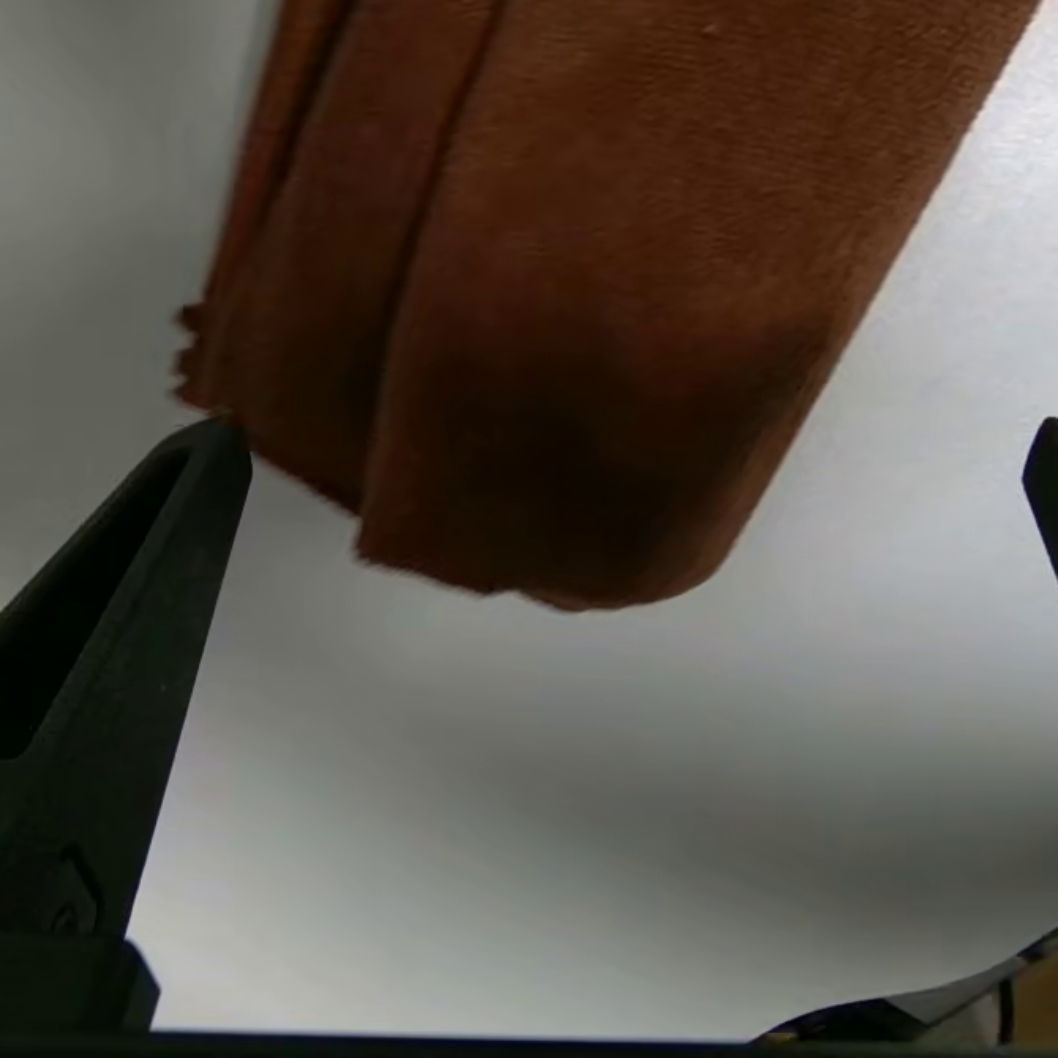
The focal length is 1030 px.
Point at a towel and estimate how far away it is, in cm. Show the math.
Pixel: (600, 239)
Edge pixels: (257, 98), (876, 288)
Apparent size = sqrt((876 - 257)^2 + (288 - 98)^2) = 648 px
Real size ≈ 10.4 cm
Depth = focal length * real size / apparent size = 1030 * 10.4 / 648 = 16.5 cm
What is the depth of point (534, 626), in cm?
22.3
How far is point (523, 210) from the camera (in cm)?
15.3
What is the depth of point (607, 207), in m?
0.151
